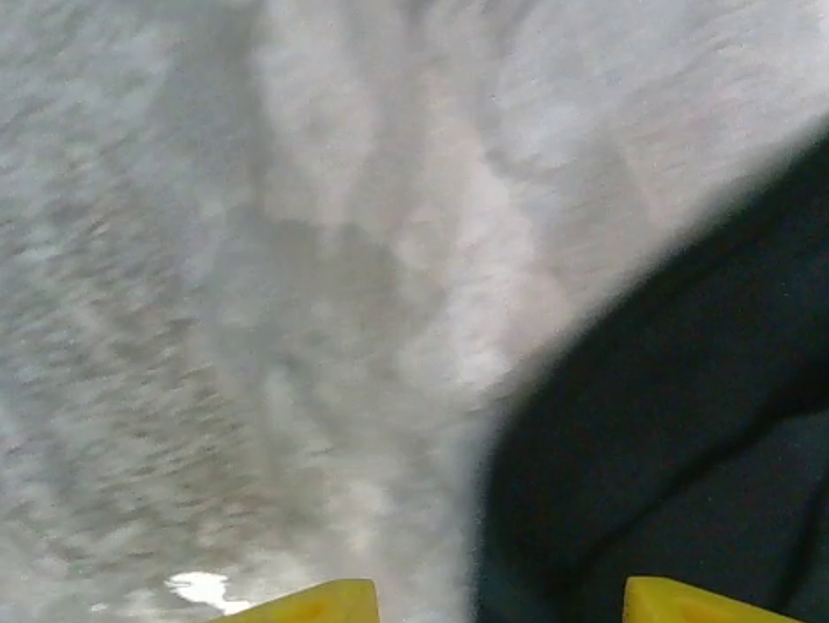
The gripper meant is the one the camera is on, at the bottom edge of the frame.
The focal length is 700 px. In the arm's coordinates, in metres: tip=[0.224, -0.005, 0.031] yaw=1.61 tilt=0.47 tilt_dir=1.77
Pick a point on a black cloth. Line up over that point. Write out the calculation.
Black cloth: at (796, 429)
Spot straight below the gripper: (438, 529)
Error right in the image ~ 0.069 m
Error up in the image ~ 0.005 m
Image right, in the arm's axes = (cos(yaw), sin(yaw)) = (cos(1.61), sin(1.61)) = (-0.039, 0.999)
Image up, in the arm's axes = (-sin(yaw), cos(yaw)) = (-0.999, -0.039)
Move = error right * image right + error up * image up = 0.069 * (-0.039, 0.999) + 0.005 * (-0.999, -0.039) = (-0.008, 0.069) m
Goal = tip + move = (0.224, -0.005) + (-0.008, 0.069) = (0.216, 0.064) m
Distance to move = sqrt((-0.008)**2 + 0.069**2) = 0.069 m
Lined up to begin with (within 0.02 m)? 0.069 >= 0.02, so no
